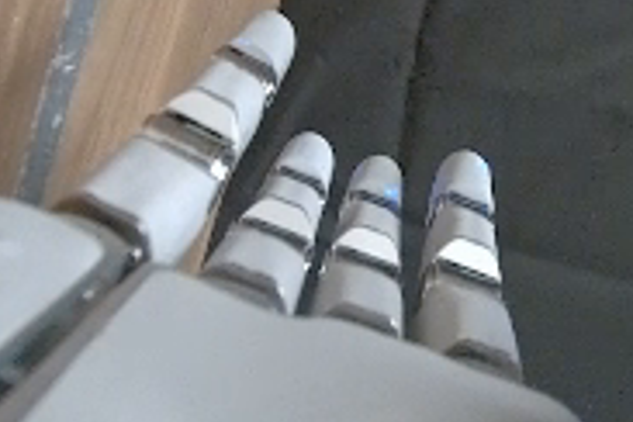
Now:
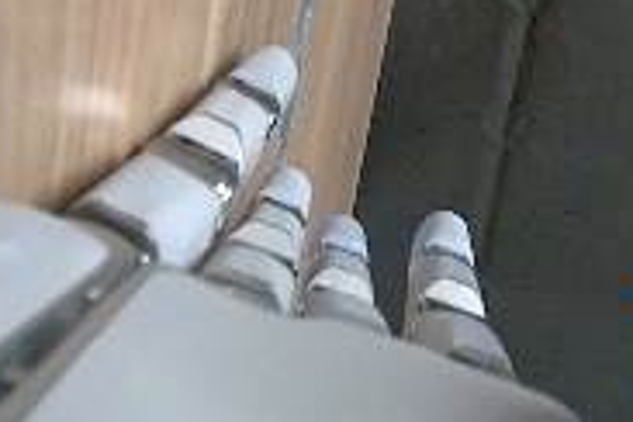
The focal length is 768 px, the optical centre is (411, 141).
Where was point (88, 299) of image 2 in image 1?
on the gripper
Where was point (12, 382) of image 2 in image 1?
on the gripper
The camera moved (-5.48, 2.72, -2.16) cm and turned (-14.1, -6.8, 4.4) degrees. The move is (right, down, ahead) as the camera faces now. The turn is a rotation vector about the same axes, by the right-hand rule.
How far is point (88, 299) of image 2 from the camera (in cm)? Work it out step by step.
Same point in image 1: it moves with the camera, so can't triangulate
Depth ≈ 7.4 cm
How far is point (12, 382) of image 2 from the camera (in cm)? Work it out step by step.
Same point in image 1: it moves with the camera, so can't triangulate
Depth ≈ 6.3 cm
